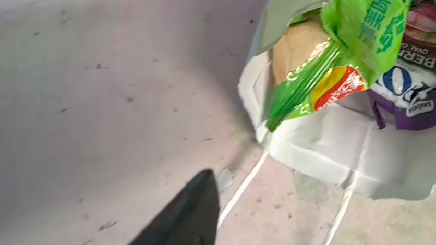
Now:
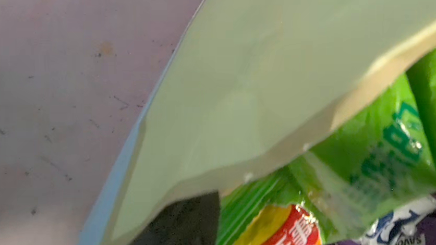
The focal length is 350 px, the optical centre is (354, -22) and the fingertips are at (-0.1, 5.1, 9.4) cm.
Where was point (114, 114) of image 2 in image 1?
[217, 57]
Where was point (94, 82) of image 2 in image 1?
[204, 36]
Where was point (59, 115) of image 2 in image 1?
[184, 54]
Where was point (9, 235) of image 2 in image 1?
[163, 120]
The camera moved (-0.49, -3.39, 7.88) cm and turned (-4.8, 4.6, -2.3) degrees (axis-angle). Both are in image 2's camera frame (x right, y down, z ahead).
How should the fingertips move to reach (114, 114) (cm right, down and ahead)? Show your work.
Match in image 1: (217, 57)
Lens distortion: small
With the camera's turn undone = (217, 57) rotated by (4.8, -4.6, 2.3) degrees = (183, 23)
Disparity in y = 23 - 114 = -91 px
Pixels from centre = 23 - (-22) = 45 px
Depth = (focal length * move down - pixels from centre * move ahead) / disparity = (350 * (-3.39) - 45 * 7.88) / (-91) = (-1186.5 - 354.6) / (-91) = -1541.1 / (-91) = 16.9 cm
Right of the camera ≈ -11.5 cm
Down from the camera ≈ 6.1 cm
Offset = (right, down, depth) - fingertips = (-11.5, 6.1, 16.9) - (-0.1, 5.1, 9.4) = (-11.4, 1.0, 7.5) cm
Between the fingers? no
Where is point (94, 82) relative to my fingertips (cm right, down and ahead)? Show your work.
Match in image 1: (204, 36)
Lens distortion: small
With the camera's turn undone = (204, 36) rotated by (4.8, -4.6, 2.3) degrees = (169, 1)
Disparity in y = 1 - 82 = -81 px
Pixels from centre = 1 - (-22) = 23 px
Depth = (focal length * move down - pixels from centre * move ahead) / disparity = (350 * (-3.39) - 23 * 7.88) / (-81) = (-1186.5 - 181.24) / (-81) = -1367.74 / (-81) = 16.9 cm
Right of the camera ≈ -12.5 cm
Down from the camera ≈ 4.6 cm
Offset = (right, down, depth) - fingertips = (-12.5, 4.6, 16.9) - (-0.1, 5.1, 9.4) = (-12.4, -0.5, 7.5) cm
Between the fingers? no
